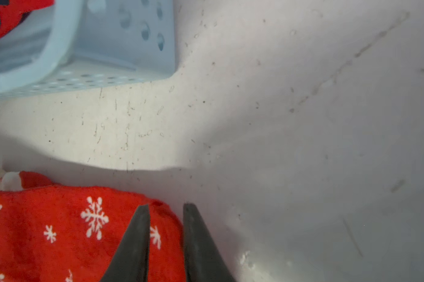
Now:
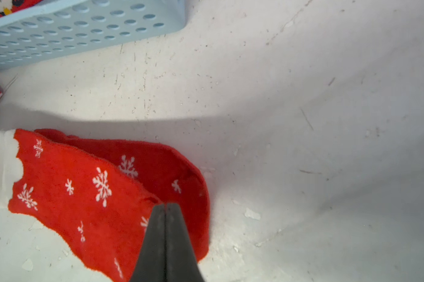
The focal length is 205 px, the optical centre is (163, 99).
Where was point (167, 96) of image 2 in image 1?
[153, 163]
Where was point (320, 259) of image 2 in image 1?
out of view
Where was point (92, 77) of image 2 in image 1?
[70, 123]
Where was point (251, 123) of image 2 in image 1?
[265, 223]
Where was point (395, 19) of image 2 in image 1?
out of view
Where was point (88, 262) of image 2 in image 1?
out of view
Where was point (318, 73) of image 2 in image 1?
[374, 169]
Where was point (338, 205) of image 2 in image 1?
out of view
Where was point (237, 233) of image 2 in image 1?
out of view
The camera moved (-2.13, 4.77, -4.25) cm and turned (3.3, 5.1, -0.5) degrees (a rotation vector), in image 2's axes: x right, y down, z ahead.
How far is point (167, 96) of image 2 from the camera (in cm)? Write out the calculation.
In image 1: (153, 163)
Lens distortion: small
With the camera's turn undone = (153, 163) rotated by (-3.3, -5.1, 0.5) degrees = (134, 177)
Disparity in y = 177 - 96 = 81 px
Pixels from centre = 177 - 99 = 78 px
Depth = (focal length · move down - pixels from centre · move ahead) / disparity = (205 · 4.77 - 78 · (-4.25)) / 81 = (977.85 - (-331.5)) / 81 = 1309.35 / 81 = 16.2 cm
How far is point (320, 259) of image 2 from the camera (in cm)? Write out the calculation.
In image 1: out of view, so can't triangulate
Depth ≈ 12.2 cm
